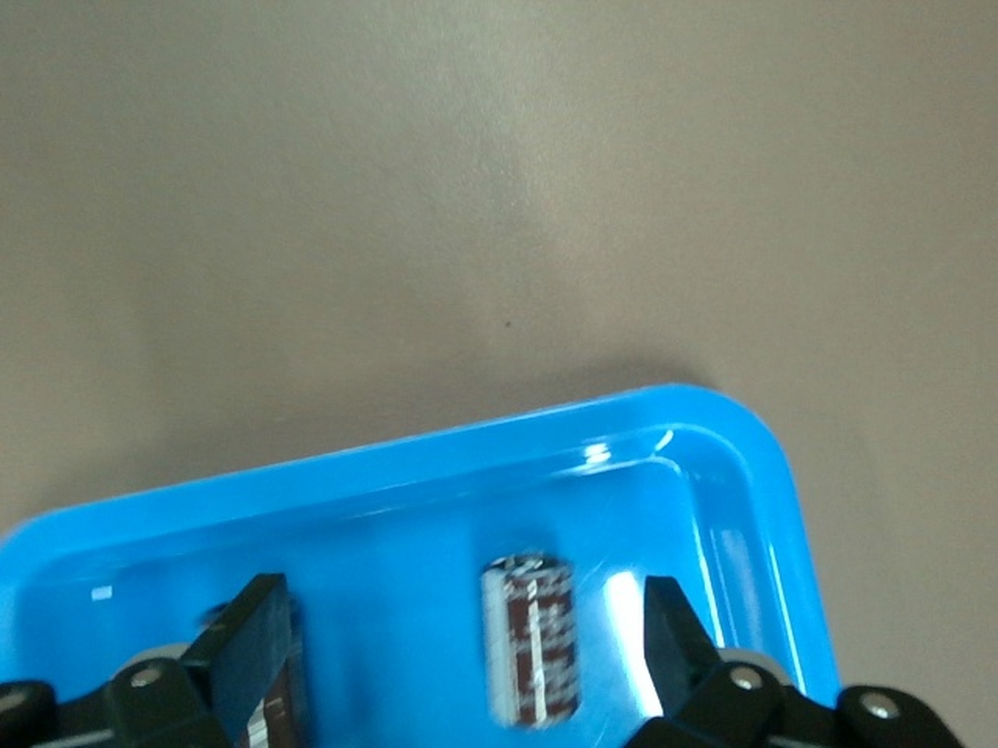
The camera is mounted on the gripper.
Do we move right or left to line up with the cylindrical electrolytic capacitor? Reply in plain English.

With the gripper as reference, the cylindrical electrolytic capacitor sits to the right.

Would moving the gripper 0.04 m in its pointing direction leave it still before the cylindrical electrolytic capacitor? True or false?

false

